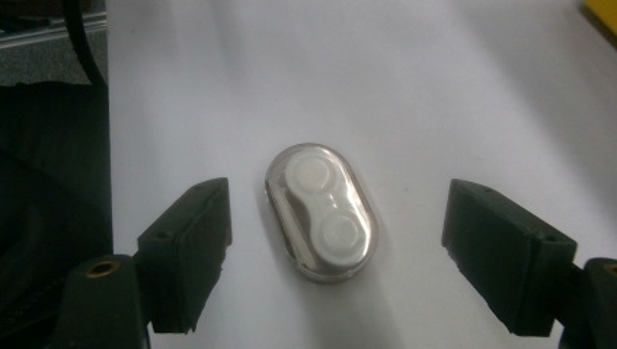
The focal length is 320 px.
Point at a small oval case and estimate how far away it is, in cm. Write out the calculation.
Pixel: (322, 211)
Edges: (297, 144), (347, 276)
Size in the image = √((347 - 297)² + (276 - 144)²) = 141 px
Physical size ≈ 6.7 cm
Distance from the camera = focal length · physical size / size in the image = 320 · 6.7 / 141 = 15.2 cm
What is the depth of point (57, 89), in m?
0.230
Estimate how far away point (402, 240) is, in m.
0.151
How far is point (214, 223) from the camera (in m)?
0.085
